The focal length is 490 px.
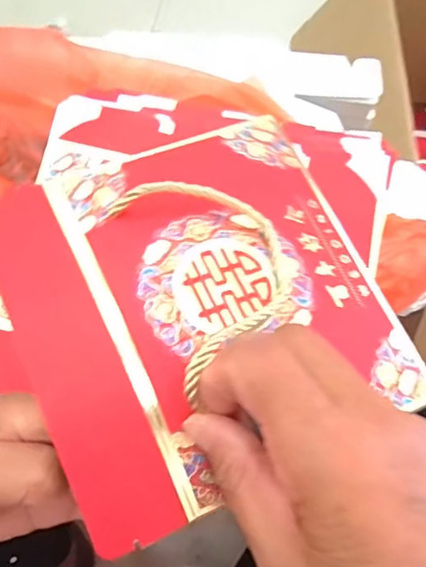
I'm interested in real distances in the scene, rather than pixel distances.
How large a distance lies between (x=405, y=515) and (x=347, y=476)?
0.061 feet

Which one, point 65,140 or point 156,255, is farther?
point 65,140

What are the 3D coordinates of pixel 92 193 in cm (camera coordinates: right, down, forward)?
(-6.0, -4.4, 24.2)

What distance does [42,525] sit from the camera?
0.23 meters

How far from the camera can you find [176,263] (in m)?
0.23

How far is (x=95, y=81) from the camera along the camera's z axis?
388 mm

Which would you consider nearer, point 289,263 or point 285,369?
point 285,369

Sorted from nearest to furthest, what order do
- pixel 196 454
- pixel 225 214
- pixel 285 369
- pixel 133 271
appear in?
pixel 285 369 → pixel 196 454 → pixel 133 271 → pixel 225 214

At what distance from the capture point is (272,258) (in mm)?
240

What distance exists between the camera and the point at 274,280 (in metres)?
0.24

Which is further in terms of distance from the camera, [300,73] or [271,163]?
[300,73]

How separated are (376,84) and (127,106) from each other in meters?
0.21

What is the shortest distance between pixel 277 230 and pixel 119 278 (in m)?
0.08

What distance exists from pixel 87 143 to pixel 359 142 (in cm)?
19.2

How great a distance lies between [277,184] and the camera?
262 millimetres

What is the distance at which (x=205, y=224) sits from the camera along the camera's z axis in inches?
9.51

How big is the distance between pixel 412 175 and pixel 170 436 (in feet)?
0.99

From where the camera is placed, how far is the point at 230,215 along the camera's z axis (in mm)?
247

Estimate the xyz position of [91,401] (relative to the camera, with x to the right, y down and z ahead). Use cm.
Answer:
(-5.1, 4.9, 19.8)

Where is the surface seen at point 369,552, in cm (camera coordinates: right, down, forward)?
(4.2, 7.3, 12.8)

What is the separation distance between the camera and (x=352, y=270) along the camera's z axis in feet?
0.82

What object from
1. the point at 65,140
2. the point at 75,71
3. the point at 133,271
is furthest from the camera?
the point at 75,71

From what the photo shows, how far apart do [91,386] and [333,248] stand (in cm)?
13.9
